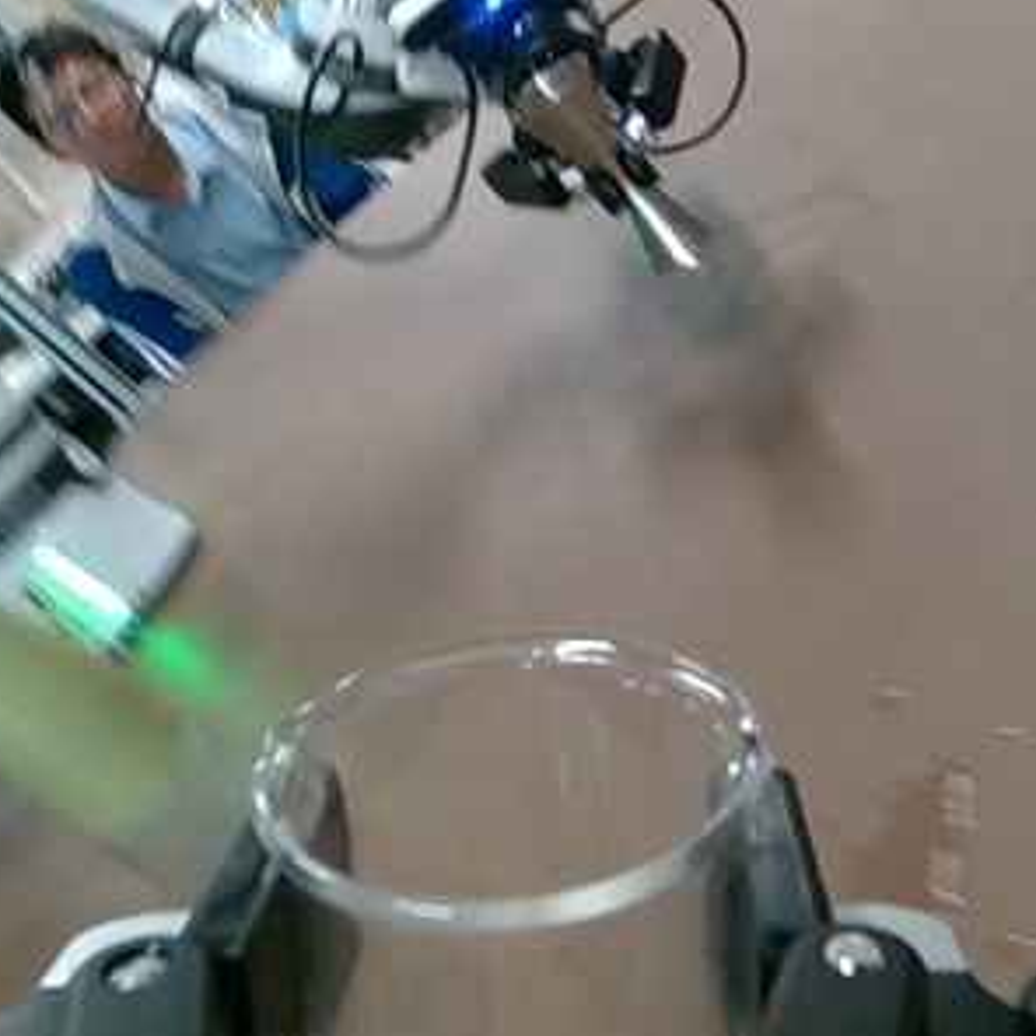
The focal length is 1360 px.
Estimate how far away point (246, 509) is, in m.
1.154
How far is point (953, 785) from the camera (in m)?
0.444
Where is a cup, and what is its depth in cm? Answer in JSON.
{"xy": [502, 820], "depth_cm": 16.1}
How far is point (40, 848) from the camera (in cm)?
91.0
